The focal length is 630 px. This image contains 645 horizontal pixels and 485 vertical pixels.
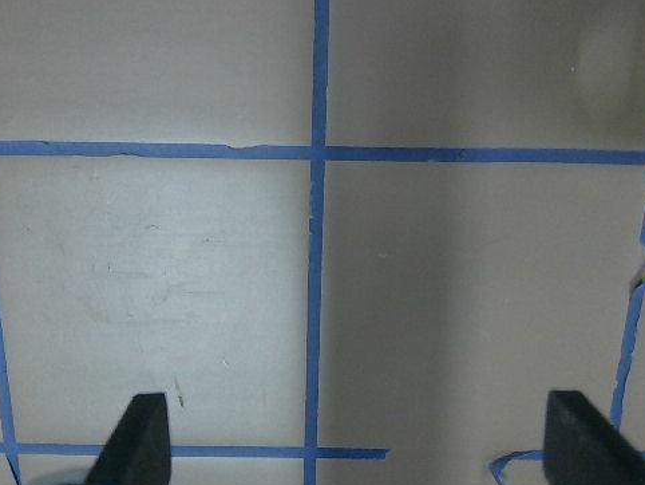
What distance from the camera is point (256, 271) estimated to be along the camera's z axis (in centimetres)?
45.4

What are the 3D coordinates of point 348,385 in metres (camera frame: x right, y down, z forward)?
(0.020, 0.109, 0.479)

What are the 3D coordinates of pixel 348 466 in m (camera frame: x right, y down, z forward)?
(0.021, 0.179, 0.497)

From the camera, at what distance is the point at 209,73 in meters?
0.418

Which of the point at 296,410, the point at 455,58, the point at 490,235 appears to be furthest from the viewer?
the point at 296,410

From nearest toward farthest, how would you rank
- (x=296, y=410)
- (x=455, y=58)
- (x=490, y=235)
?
(x=455, y=58)
(x=490, y=235)
(x=296, y=410)

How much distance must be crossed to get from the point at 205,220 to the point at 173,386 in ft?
0.440

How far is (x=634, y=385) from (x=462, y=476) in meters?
0.151

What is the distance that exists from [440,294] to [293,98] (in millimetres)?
176

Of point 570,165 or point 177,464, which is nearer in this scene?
point 570,165

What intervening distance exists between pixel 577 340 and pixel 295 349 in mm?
212

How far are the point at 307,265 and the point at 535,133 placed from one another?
0.183m

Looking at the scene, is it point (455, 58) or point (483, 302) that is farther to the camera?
point (483, 302)

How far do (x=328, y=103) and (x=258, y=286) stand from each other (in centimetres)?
13.9

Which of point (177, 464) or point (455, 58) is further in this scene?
point (177, 464)

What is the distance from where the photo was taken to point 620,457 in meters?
0.112

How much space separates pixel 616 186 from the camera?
0.444 metres

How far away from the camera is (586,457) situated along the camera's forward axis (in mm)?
122

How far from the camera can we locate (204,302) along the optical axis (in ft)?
1.506

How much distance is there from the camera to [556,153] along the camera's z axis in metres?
0.437

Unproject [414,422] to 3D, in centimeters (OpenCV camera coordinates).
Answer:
(7.2, 14.1, 48.8)

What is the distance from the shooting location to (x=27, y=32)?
1.341 feet

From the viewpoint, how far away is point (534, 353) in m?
0.475
